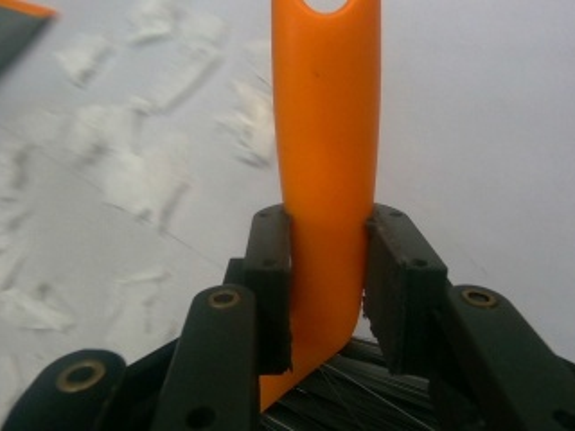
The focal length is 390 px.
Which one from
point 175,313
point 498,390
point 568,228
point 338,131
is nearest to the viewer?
point 498,390

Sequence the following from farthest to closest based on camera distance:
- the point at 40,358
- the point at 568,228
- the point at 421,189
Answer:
1. the point at 40,358
2. the point at 421,189
3. the point at 568,228

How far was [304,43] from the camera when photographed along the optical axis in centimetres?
7.9

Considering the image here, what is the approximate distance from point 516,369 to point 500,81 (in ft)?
0.576

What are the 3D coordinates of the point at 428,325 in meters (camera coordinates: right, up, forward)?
(0.028, -0.022, 0.076)

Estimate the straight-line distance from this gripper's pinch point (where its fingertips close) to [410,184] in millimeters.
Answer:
90

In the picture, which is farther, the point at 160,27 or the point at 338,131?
the point at 160,27

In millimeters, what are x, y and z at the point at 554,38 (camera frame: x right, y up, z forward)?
(129, 86, 185)

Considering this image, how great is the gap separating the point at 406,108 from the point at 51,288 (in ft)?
0.786

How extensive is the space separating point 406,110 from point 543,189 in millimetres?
74

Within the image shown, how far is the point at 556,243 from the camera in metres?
0.153

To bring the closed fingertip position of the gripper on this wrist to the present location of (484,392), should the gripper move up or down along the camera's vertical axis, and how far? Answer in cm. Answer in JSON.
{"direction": "down", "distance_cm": 1.8}

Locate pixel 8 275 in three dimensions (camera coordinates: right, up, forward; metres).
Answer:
(-0.190, -0.041, 0.266)

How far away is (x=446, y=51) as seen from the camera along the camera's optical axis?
0.205 meters

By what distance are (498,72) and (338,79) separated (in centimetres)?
14.9

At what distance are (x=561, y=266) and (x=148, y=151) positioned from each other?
0.237m

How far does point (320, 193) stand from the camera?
90mm

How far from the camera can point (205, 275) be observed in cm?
20.9

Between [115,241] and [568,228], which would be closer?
[568,228]

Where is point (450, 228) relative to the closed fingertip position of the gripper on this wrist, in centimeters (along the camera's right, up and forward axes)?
(6.1, 0.0, 5.9)

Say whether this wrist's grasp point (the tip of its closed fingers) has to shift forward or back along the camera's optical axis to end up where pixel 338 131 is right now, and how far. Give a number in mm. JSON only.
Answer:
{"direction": "back", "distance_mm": 27}

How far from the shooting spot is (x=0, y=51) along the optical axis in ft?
1.353

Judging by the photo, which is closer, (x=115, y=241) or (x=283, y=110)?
(x=283, y=110)

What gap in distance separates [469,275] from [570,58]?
0.115 meters

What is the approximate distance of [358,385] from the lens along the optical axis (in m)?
0.157

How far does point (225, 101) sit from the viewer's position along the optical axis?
25.2 cm

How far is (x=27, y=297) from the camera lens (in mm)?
251
